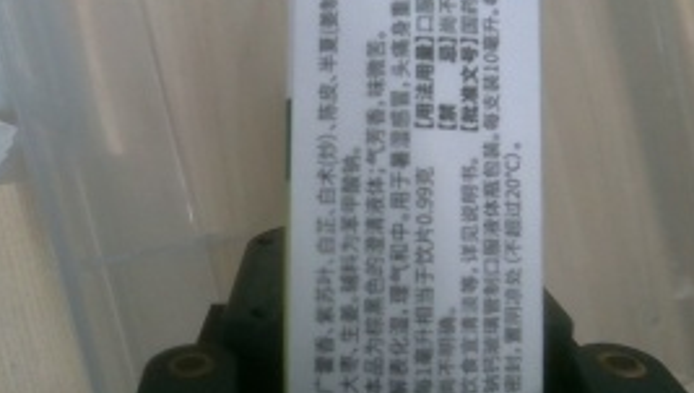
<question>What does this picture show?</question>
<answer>A white box with printed Chinese text is seen up close in front of black gripper parts, with clear plastic and a pale wood-like surface behind it.</answer>
<question>Does the carton at 414,183 sit beyond the 10 cm mark from the camera?</question>
<answer>No</answer>
<question>Give me the depth of point 482,243. Use centimetres.</question>
<answer>Around 6.8 cm</answer>
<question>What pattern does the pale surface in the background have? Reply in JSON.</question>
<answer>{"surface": "pale background", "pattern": "wood grain"}</answer>
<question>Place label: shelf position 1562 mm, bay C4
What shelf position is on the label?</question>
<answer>1562 mm</answer>
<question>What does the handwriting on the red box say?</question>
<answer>The box is white rather than red, and its text is printed Chinese, not handwritten.</answer>
